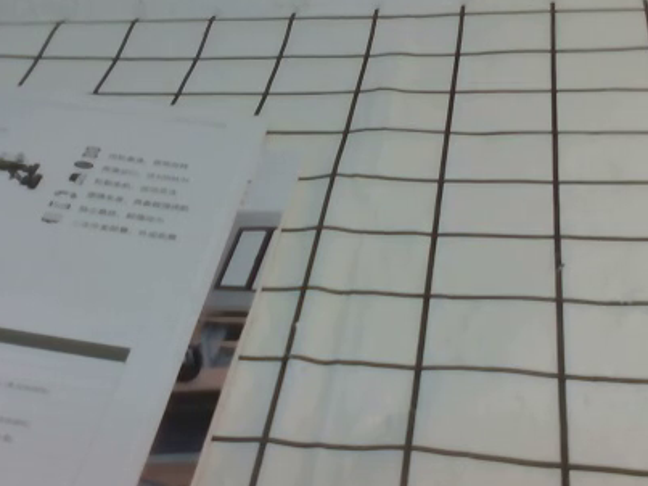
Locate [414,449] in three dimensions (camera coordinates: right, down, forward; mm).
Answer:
(30, 69, 326)

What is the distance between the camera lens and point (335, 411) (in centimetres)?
34.1

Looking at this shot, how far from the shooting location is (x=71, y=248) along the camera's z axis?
0.408m

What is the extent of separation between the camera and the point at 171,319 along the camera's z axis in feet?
1.235

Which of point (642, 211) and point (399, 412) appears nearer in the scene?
point (399, 412)

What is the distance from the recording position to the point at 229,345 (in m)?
0.369

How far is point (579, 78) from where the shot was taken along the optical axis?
49.7 cm

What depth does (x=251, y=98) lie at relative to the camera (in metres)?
0.510

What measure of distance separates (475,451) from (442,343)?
51mm

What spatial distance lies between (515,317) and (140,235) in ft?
0.526

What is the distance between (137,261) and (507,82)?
0.695 feet

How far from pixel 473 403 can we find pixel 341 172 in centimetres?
14.9

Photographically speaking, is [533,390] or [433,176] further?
[433,176]

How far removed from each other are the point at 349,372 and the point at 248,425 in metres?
0.043

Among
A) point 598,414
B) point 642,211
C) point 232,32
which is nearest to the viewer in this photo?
point 598,414

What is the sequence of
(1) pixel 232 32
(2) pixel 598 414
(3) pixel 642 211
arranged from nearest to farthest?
(2) pixel 598 414 → (3) pixel 642 211 → (1) pixel 232 32

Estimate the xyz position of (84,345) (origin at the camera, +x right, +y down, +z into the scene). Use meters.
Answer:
(-0.090, 0.038, 0.362)

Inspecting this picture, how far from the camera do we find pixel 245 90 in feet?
1.695

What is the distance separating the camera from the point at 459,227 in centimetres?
41.5

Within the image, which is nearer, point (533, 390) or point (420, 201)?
point (533, 390)

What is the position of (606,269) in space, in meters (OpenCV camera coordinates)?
(0.109, 0.011, 0.388)

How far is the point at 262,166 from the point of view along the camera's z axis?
0.461 meters

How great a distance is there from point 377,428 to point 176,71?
276 millimetres
